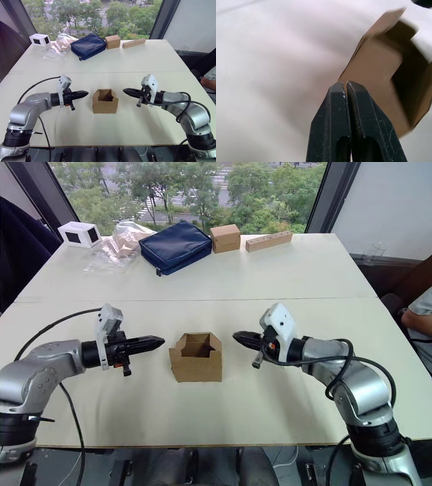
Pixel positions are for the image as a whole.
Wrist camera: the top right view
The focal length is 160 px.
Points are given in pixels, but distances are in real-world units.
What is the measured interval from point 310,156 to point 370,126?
0.023m

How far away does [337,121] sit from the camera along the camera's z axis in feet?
0.200

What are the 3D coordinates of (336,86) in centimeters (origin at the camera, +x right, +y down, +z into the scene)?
(0.6, 0.3, 8.2)

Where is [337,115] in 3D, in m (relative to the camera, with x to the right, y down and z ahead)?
(0.005, 0.013, 0.063)

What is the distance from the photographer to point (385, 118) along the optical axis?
6.4 centimetres

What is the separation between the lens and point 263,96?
0.550 ft

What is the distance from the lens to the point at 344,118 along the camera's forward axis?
6.2 centimetres

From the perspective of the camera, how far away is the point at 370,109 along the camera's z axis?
6.5cm

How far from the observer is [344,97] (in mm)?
73

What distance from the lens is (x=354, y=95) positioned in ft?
0.239

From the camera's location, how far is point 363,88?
78 millimetres
